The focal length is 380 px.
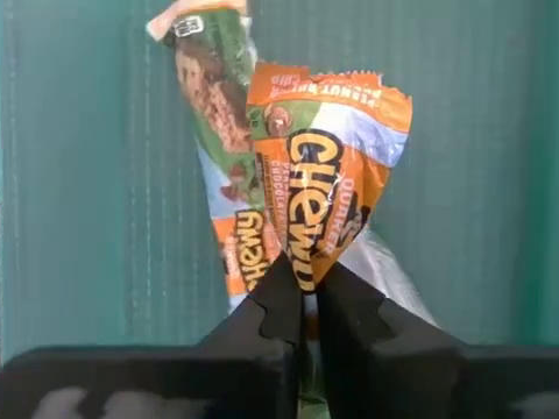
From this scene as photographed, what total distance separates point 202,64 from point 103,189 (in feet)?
0.24

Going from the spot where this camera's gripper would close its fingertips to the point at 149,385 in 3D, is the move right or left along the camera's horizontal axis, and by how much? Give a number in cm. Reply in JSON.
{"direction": "left", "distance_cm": 1.8}

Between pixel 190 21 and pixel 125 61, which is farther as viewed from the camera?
pixel 125 61

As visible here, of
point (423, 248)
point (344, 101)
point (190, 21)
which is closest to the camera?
point (344, 101)

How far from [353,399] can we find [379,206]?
0.10m

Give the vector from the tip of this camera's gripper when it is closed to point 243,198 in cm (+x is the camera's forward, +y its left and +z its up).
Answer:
(3.1, 1.9, 2.2)

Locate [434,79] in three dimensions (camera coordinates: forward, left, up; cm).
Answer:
(15.3, -6.3, 5.2)

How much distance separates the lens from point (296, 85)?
0.265 feet

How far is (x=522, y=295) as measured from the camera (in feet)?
0.50

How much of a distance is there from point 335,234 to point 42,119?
0.503 feet

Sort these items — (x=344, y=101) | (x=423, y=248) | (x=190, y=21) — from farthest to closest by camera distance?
(x=423, y=248)
(x=190, y=21)
(x=344, y=101)

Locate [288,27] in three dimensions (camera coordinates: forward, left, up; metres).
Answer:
(0.155, -0.003, 0.076)

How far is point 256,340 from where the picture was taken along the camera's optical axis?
2.30 inches

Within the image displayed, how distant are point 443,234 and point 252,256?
0.259 feet

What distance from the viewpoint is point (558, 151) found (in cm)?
13.9

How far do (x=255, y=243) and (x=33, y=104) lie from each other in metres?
0.12

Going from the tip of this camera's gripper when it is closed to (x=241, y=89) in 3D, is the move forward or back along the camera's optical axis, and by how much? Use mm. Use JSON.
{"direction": "forward", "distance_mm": 30}

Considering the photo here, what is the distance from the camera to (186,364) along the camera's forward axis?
3.3cm

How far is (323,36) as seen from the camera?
155mm

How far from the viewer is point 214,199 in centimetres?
14.4

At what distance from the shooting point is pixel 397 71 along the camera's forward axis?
0.15 meters

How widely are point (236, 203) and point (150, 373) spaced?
0.11 m

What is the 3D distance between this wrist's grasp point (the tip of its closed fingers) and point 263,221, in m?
0.04

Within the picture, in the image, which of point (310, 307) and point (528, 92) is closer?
point (310, 307)

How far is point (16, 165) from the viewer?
0.545 ft

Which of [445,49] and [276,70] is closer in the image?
[276,70]

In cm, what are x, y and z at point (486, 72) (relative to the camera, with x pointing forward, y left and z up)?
(15.1, -8.2, 5.4)
